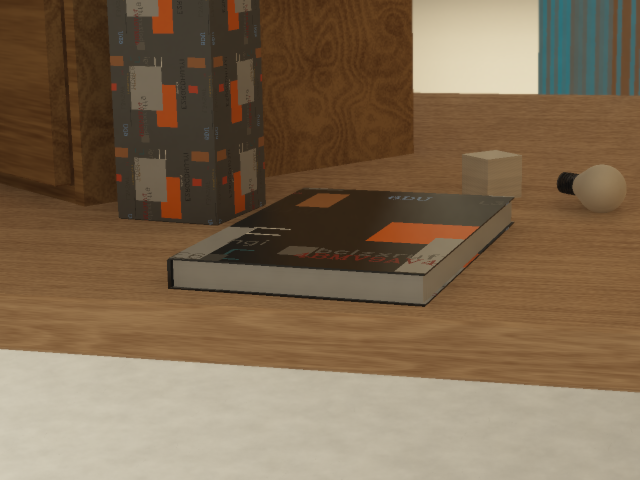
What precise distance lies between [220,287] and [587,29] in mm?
5429

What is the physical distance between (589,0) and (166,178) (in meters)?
5.256

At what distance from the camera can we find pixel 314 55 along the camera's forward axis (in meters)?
1.082

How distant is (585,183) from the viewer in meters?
0.910

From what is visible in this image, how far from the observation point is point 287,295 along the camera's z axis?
738 millimetres

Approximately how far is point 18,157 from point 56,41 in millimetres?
96

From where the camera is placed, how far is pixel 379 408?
269.6 centimetres

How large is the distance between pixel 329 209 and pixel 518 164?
6.47 inches

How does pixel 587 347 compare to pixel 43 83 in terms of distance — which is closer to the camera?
pixel 587 347

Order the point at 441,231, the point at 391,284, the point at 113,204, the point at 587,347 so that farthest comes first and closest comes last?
the point at 113,204 → the point at 441,231 → the point at 391,284 → the point at 587,347

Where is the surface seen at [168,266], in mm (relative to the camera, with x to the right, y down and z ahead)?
(-78, 14, 757)

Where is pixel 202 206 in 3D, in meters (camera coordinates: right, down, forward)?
(-0.072, -0.021, 0.910)

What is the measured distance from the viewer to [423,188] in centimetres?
101.5

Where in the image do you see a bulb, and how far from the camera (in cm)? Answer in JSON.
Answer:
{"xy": [595, 187], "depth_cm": 90.5}

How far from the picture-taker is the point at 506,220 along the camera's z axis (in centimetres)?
88.3

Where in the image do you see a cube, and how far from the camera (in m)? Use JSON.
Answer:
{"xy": [492, 174], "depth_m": 0.961}

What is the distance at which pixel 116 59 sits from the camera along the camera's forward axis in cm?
91.4

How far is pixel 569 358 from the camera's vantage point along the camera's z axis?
679 mm

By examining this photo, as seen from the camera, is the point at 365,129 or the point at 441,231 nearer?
the point at 441,231
